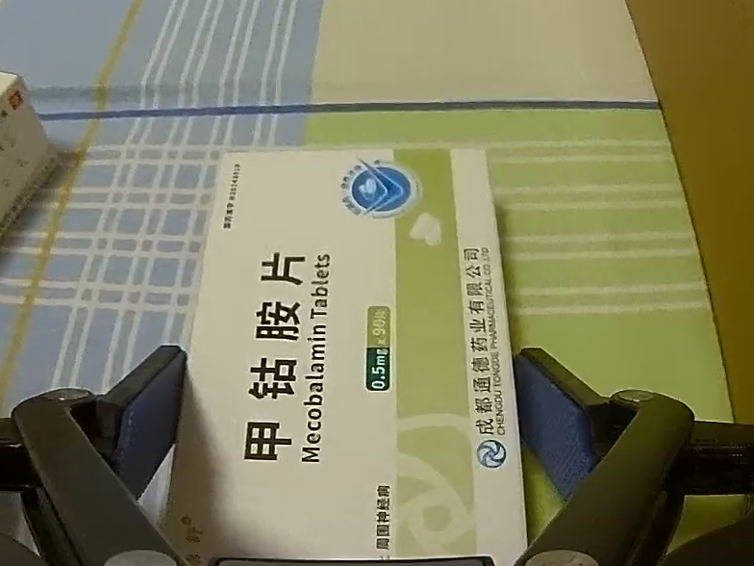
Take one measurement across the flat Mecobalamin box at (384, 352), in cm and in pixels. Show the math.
Actual size ≈ 6.1 cm
Edge pixels: (189, 356), (505, 351)
Apparent size = √((505 − 189)² + (356 − 351)²) = 316 px
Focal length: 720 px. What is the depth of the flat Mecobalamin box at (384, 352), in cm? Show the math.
Depth = focal length × actual size / apparent size = 720 × 6.1 / 316 = 13.9 cm
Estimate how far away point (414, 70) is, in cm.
23.9
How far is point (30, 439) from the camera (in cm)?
8.2
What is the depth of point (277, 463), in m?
0.123
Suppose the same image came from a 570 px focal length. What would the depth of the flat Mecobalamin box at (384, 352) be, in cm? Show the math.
Depth = focal length × actual size / apparent size = 570 × 6.1 / 316 = 11.0 cm
